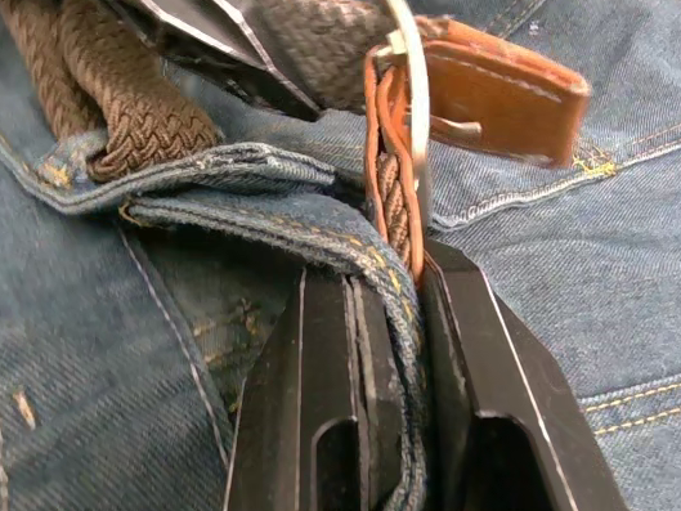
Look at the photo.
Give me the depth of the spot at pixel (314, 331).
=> 6.5 centimetres
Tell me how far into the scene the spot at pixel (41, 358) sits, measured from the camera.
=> 10.2 centimetres
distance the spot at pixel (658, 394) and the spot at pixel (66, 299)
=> 14.5 centimetres
